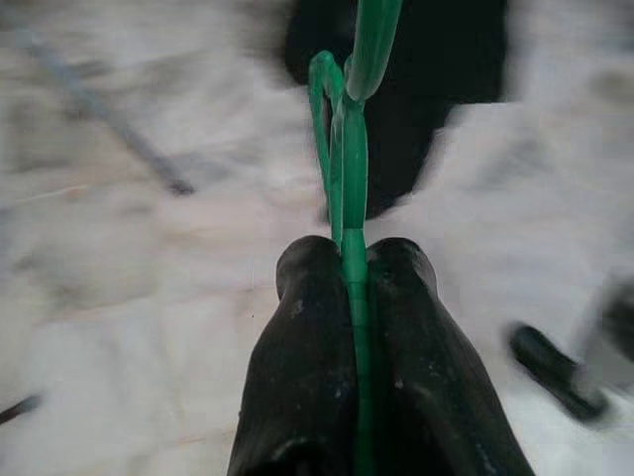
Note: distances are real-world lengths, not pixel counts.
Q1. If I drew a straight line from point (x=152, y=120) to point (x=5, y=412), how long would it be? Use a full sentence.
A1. distance from point (x=152, y=120) to point (x=5, y=412) is roughly 667 mm

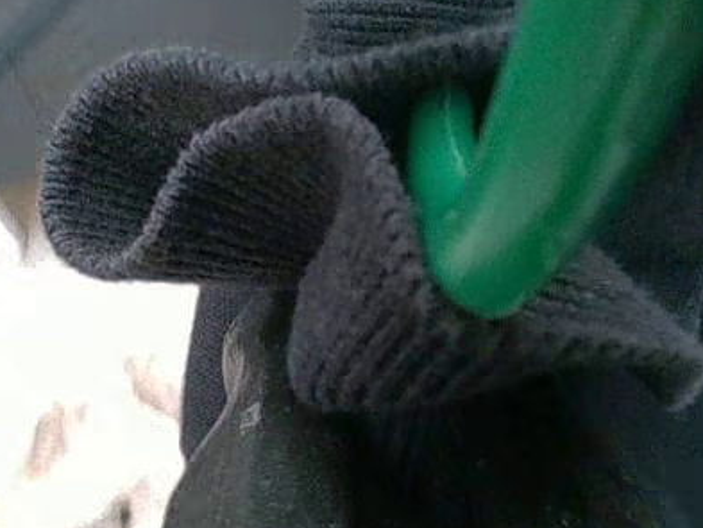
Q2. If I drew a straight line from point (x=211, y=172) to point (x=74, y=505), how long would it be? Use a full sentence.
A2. distance from point (x=211, y=172) to point (x=74, y=505) is roughly 831 mm

